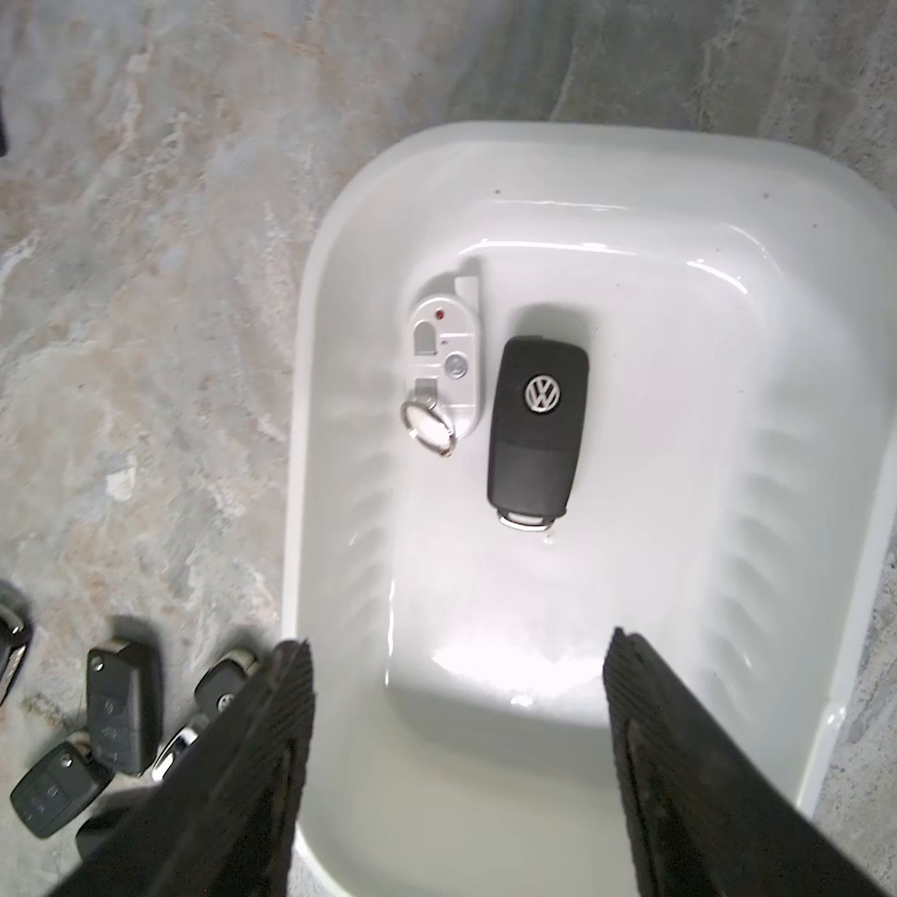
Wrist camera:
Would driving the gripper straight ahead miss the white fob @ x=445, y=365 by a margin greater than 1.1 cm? yes
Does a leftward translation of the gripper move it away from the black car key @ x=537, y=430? yes
